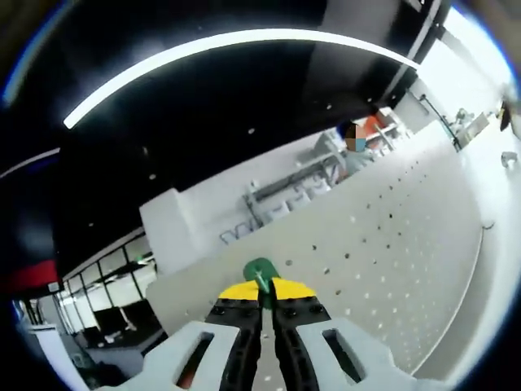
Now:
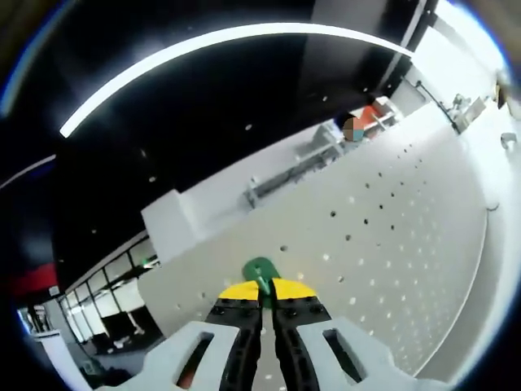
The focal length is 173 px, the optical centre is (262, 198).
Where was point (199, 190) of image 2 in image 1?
[198, 190]
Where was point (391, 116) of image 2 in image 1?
[393, 128]
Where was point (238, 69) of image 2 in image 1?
[244, 73]
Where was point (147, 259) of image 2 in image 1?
[142, 256]
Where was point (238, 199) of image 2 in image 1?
[237, 202]
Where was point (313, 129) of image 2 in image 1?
[316, 137]
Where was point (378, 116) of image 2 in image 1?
[381, 126]
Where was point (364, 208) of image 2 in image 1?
[364, 226]
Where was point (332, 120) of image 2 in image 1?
[335, 128]
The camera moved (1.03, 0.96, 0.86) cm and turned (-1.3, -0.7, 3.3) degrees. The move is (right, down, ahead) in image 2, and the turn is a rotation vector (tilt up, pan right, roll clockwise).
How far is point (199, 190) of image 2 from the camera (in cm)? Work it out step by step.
Match in image 1: (198, 190)
Lens distortion: small
With the camera's turn undone = (198, 190) rotated by (1.3, 0.7, -3.3) degrees = (200, 190)
Disparity in x = 200 - 199 = 1 px, too small to triangulate
Depth by eye ≈ 276.3 cm
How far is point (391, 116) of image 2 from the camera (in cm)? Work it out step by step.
Match in image 1: (393, 128)
Lens distortion: too large to triangulate
Depth by eye ≈ 298.2 cm
